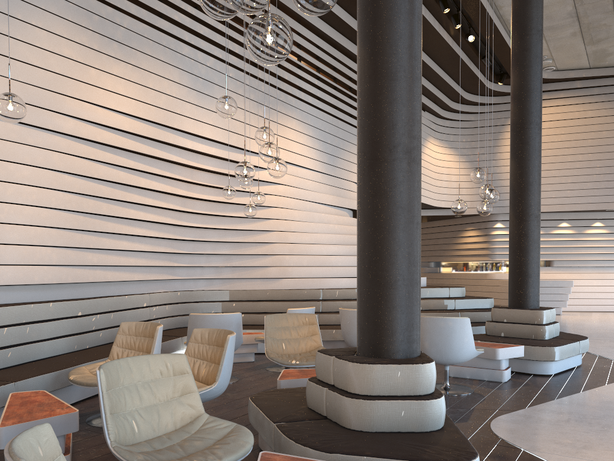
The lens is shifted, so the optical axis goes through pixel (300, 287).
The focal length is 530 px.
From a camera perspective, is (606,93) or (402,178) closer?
(402,178)

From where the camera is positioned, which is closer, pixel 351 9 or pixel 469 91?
pixel 351 9

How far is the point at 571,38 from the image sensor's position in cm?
1132

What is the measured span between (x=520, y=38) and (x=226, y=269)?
4.99 metres

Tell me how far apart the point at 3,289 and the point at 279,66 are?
534 cm

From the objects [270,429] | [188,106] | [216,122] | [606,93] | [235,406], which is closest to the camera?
[270,429]

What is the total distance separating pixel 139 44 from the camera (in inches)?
227

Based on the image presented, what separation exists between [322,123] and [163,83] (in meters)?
3.62

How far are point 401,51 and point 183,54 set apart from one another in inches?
166

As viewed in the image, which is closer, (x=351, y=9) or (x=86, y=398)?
(x=86, y=398)

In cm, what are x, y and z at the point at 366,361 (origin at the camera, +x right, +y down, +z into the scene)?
(35, 40, 286)

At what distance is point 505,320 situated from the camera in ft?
22.1

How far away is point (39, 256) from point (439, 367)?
4.67 m

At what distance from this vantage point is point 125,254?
6172mm

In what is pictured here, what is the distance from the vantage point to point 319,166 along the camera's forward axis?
29.7ft

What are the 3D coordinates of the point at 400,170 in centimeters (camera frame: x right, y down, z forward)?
(55, -65, 294)

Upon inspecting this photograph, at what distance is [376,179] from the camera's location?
297cm

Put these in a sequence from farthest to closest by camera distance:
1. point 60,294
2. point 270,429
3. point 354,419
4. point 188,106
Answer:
1. point 188,106
2. point 60,294
3. point 270,429
4. point 354,419

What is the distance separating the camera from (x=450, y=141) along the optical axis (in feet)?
47.1

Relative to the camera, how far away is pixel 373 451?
8.21ft

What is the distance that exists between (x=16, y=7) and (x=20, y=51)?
0.38 m

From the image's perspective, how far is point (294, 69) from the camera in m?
8.33

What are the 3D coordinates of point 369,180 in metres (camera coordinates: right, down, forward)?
(0.39, -0.61, 3.00)
